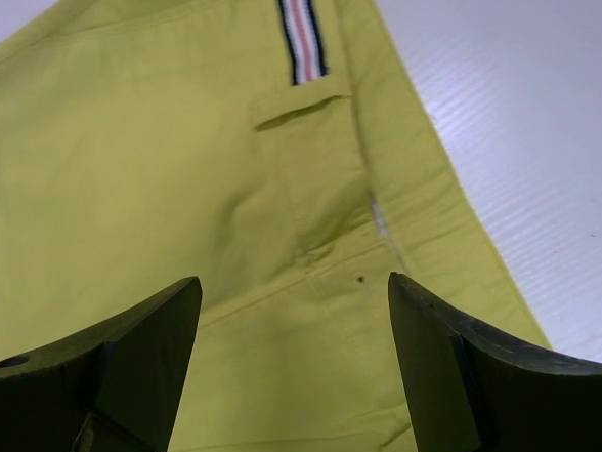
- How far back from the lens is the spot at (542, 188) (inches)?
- Roughly 7.0 in from the viewpoint.
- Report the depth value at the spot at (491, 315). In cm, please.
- Somewhere near 17.8 cm.
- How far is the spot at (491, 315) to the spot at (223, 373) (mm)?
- My estimate is 134 mm.
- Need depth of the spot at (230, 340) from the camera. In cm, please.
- The spot at (230, 340) sits about 20.8 cm away.
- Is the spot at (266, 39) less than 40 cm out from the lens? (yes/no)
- Yes.
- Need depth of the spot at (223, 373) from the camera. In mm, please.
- 207 mm, roughly.
